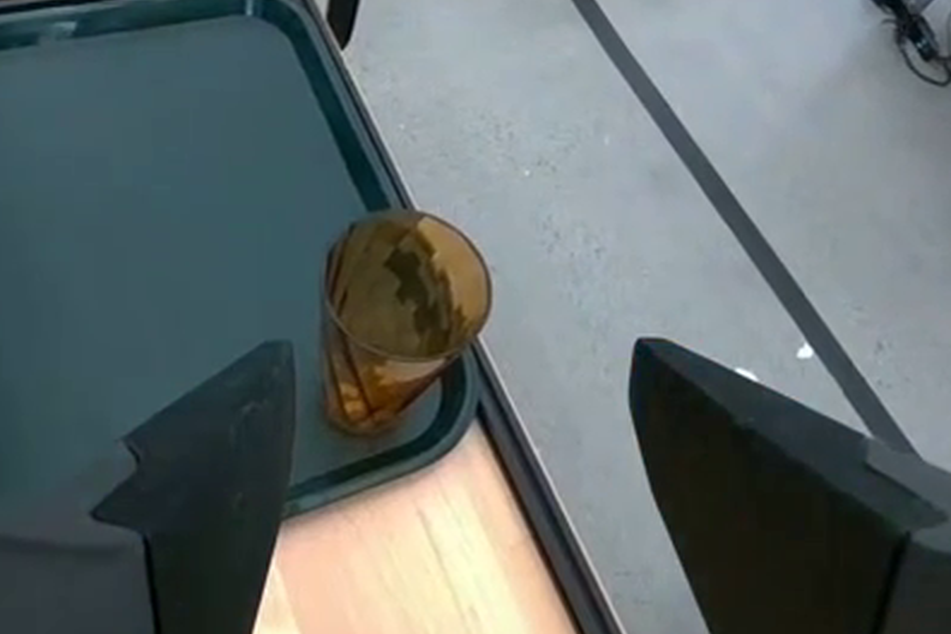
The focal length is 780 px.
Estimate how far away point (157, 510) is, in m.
0.062
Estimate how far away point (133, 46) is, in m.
0.670
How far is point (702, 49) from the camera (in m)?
2.159
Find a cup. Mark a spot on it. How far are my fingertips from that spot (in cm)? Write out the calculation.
Where the fingertips would meet: at (460, 370), depth ≈ 10.9 cm
Cup: at (407, 270), depth ≈ 44.2 cm
Forward = object depth - fingertip depth = 44.2 - 10.9 = 33.3 cm
Right of the fingertips ≈ 0.2 cm
Down from the fingertips ≈ 0.0 cm
Distance = √(forward² + right² + down²) = √(33.3² + 0.2² + 0.0²) = 33.3 cm
